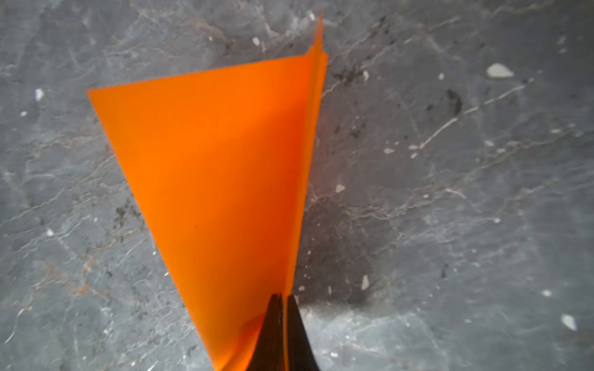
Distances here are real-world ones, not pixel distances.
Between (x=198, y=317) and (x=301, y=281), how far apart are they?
0.063 meters

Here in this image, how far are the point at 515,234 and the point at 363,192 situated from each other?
0.066 metres

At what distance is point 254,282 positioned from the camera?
11.1cm

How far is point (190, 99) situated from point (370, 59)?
0.087 m

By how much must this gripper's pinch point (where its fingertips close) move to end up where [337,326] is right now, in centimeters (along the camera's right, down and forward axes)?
(2.8, 1.7, 1.2)

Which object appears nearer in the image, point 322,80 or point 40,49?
point 322,80

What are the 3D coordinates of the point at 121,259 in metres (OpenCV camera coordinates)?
(-0.097, 0.041, 0.124)

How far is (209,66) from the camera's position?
10.4 centimetres

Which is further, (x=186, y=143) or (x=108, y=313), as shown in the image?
(x=108, y=313)

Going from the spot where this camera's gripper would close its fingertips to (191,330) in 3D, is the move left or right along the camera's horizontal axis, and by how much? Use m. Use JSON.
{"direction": "left", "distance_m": 0.053}

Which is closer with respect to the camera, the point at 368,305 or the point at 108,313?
the point at 368,305

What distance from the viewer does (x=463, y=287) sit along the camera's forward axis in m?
0.095

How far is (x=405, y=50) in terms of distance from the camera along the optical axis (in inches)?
3.53

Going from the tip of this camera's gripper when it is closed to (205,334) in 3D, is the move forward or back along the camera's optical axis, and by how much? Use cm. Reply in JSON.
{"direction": "forward", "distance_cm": 2.5}

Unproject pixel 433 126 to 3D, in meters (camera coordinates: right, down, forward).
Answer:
(0.065, -0.024, 0.091)

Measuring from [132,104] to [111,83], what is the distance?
18 mm

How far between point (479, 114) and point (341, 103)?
57 mm

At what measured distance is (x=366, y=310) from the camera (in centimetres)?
10.3

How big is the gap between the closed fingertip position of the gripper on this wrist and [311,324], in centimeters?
2.7

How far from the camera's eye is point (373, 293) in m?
0.102

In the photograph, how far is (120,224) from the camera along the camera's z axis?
122 mm

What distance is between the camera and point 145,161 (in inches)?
4.44

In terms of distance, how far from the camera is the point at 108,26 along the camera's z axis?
0.111 meters

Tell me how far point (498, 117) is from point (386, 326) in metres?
0.101

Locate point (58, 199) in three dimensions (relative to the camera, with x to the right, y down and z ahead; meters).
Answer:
(-0.138, 0.008, 0.127)
